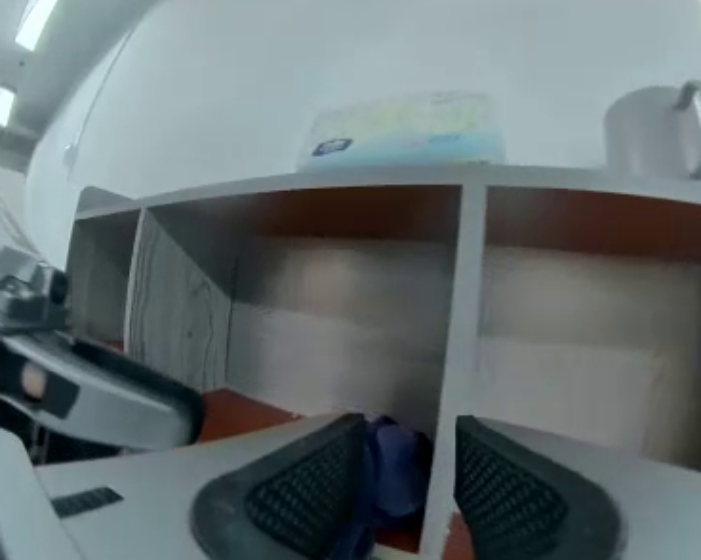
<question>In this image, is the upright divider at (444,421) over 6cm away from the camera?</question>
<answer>Yes.</answer>
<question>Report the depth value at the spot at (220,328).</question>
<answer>~36.7cm.</answer>
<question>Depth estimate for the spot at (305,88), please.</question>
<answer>~37.2cm.</answer>
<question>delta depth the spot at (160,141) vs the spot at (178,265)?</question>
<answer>~22.6cm.</answer>
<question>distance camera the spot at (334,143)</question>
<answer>~17.4cm.</answer>
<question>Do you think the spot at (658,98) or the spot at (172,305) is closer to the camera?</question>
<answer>The spot at (658,98).</answer>
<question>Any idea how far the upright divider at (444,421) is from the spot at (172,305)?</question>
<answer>~30.6cm.</answer>
